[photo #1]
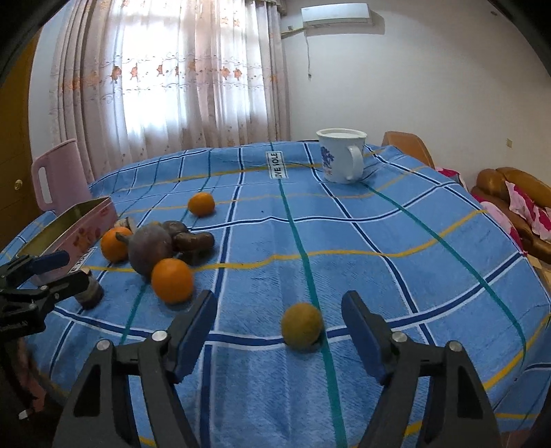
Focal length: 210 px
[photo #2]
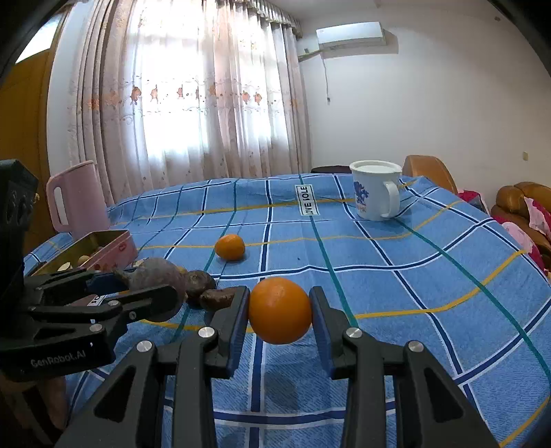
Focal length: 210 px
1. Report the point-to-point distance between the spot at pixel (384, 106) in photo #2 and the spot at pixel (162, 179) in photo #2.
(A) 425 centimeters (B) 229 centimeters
B
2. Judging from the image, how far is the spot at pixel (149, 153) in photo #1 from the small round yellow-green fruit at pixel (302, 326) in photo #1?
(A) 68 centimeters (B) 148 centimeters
B
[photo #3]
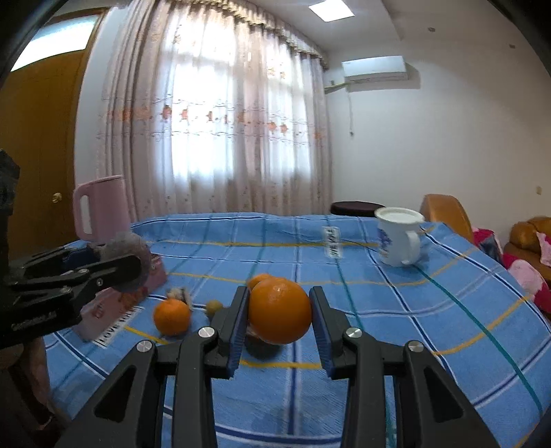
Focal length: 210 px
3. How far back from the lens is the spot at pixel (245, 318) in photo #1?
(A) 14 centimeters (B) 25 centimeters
A
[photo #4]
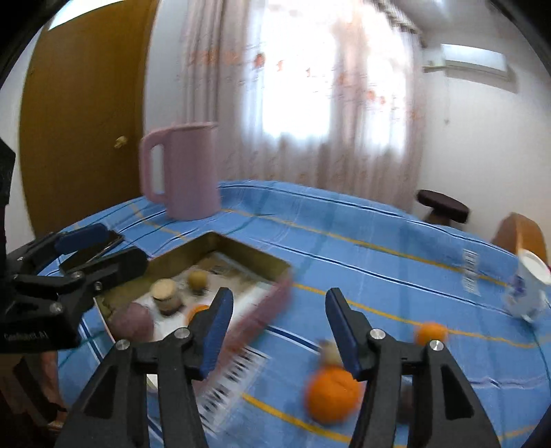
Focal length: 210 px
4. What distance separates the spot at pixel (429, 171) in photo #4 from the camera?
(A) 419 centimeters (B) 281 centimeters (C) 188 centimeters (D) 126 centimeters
C
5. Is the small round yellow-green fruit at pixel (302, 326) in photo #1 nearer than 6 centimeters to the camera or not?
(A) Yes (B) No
B
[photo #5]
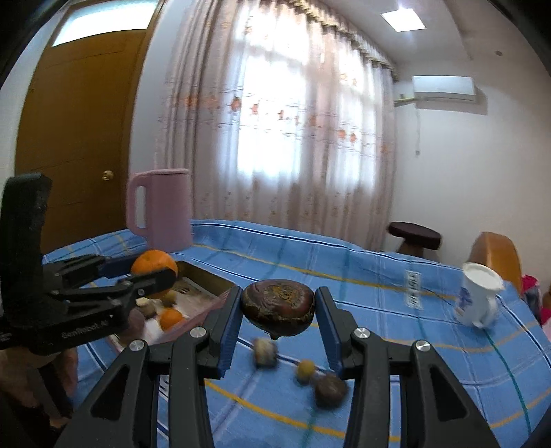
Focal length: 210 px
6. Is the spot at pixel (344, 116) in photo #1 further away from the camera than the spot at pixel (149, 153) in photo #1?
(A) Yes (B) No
A
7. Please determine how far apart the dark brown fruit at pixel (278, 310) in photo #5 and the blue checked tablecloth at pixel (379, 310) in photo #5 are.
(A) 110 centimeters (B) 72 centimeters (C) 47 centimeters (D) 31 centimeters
D
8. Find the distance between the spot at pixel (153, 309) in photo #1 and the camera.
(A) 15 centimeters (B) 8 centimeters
A
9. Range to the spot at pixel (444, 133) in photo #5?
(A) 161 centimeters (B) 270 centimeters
A
